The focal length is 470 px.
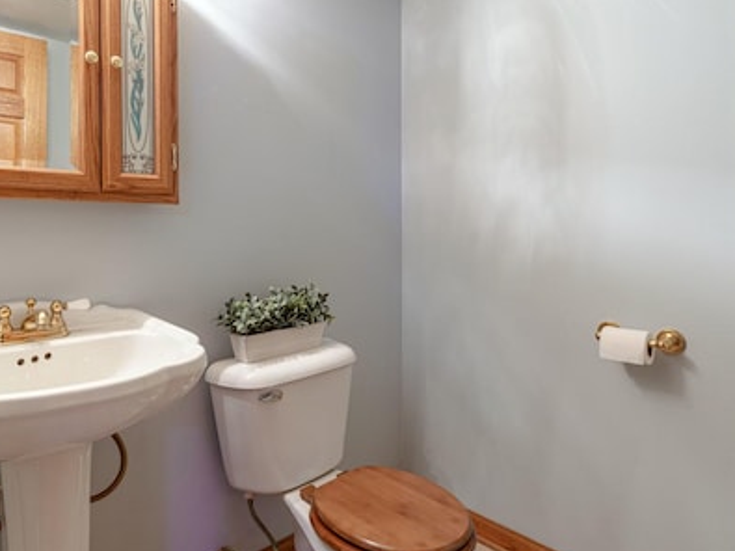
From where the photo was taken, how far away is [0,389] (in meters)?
0.96

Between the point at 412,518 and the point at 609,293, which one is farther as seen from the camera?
the point at 609,293

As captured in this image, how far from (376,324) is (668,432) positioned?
1.00 m

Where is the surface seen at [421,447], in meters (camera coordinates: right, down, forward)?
(0.21, 0.71, 2.04)

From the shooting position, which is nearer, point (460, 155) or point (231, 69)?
point (231, 69)

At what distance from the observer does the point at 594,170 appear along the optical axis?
4.91 ft

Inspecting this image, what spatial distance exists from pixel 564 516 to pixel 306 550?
2.83ft

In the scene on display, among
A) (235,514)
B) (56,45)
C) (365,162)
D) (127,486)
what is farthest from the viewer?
(365,162)

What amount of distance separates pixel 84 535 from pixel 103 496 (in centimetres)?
22

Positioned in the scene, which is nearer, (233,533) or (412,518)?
(412,518)

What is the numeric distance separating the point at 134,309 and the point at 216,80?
2.37ft

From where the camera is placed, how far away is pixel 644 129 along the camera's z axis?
139cm

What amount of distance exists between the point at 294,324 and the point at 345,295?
40cm

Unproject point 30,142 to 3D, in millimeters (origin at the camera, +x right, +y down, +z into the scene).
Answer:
(-787, -312, 1022)

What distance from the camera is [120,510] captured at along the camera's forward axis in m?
1.28

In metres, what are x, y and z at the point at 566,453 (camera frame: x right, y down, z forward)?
(0.64, 0.57, 1.63)

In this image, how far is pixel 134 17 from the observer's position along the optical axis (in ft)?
3.73

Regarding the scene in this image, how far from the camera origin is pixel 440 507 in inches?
48.3

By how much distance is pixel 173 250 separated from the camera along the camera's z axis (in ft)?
4.37

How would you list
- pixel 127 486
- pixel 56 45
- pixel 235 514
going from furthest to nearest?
1. pixel 235 514
2. pixel 127 486
3. pixel 56 45

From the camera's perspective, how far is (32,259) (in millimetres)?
1082

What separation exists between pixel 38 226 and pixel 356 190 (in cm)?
107

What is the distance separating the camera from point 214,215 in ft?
4.64
